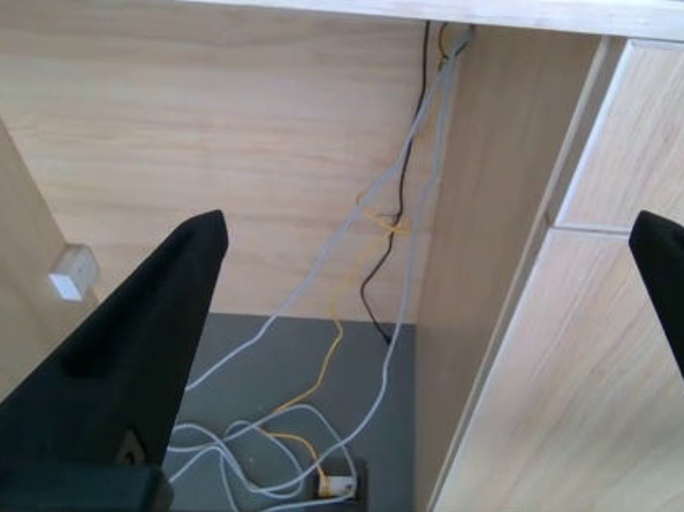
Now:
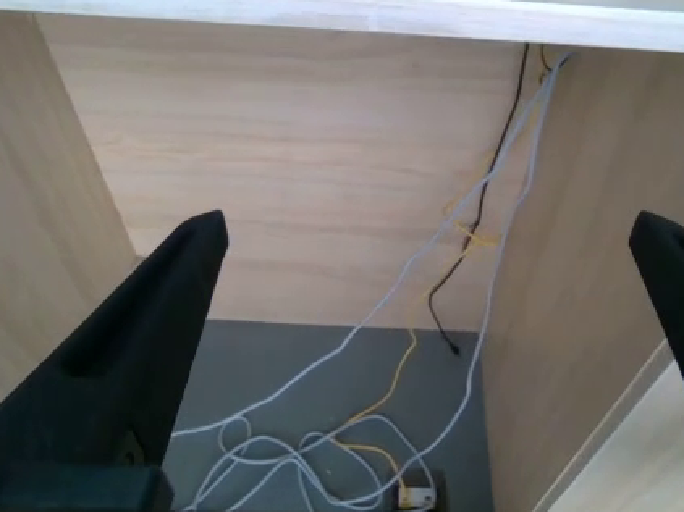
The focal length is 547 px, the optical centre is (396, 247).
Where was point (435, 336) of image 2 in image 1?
[367, 327]
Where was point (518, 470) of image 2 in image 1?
[428, 458]
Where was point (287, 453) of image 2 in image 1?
[210, 440]
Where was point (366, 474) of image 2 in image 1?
[288, 462]
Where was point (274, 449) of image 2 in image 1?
[198, 437]
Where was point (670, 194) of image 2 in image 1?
[510, 175]
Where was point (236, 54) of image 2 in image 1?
[144, 38]
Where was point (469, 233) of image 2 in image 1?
[388, 222]
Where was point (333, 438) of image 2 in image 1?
[259, 427]
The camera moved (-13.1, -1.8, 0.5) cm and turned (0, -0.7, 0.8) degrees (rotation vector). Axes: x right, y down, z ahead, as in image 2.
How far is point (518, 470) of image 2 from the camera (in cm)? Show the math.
Match in image 1: (428, 458)
Lens distortion: small
Corrected for the turn = (428, 458) rotated by (0, 0.7, -0.8) degrees = (438, 458)
Shift in x = 438 - 518 = -80 px
Pixels from centre = 438 - 396 = 42 px
Depth = (focal length · move right - pixels from centre · move ahead) / shift = (547 · (-13.1) - 42 · 0.5) / (-80) = (-7165.7 - 21) / (-80) = -7186.7 / (-80) = 89.8 cm
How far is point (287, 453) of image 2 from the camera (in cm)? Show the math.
Match in image 1: (210, 440)
Lens distortion: small
Corrected for the turn = (210, 440) rotated by (0, 0.7, -0.8) degrees = (220, 442)
Shift in x = 220 - 287 = -67 px
Pixels from centre = 220 - 396 = -176 px
Depth = (focal length · move right - pixels from centre · move ahead) / shift = (547 · (-13.1) - (-176) · 0.5) / (-67) = (-7165.7 - (-88)) / (-67) = -7077.7 / (-67) = 105.6 cm
